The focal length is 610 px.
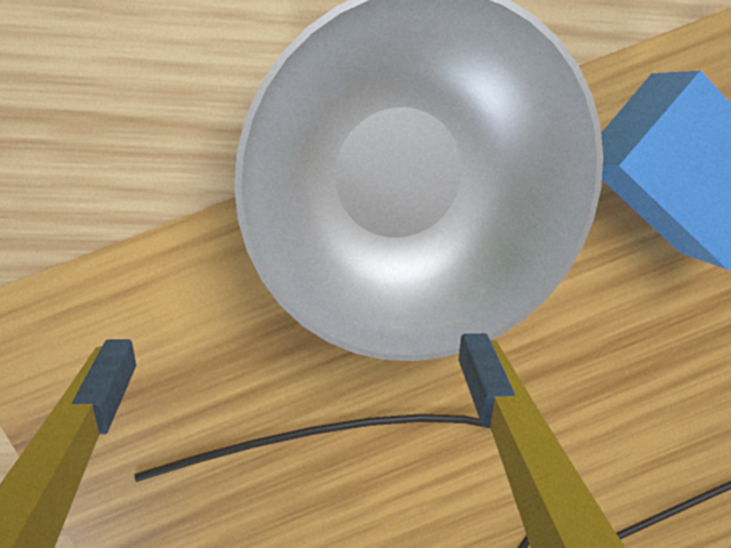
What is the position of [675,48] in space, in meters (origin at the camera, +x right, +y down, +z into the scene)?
(0.163, -0.119, 0.334)

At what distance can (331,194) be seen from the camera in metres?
0.32

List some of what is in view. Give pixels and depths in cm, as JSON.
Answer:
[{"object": "bowl", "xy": [418, 174], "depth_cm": 32.1}, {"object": "block", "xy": [696, 168], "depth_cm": 31.5}]

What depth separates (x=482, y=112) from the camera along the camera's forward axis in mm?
314

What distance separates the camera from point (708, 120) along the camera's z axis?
12.15 inches

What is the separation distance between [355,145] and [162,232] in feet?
0.36

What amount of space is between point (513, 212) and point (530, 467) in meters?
0.22

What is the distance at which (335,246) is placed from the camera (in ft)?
1.05

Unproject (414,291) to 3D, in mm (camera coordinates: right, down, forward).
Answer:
(26, 9, 327)

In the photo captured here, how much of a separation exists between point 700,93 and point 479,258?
0.426ft

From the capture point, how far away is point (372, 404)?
35.9cm

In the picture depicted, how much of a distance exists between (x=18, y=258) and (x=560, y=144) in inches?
10.84

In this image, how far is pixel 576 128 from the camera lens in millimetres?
293

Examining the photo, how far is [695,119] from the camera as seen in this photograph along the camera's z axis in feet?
1.01

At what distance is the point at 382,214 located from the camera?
32.3cm
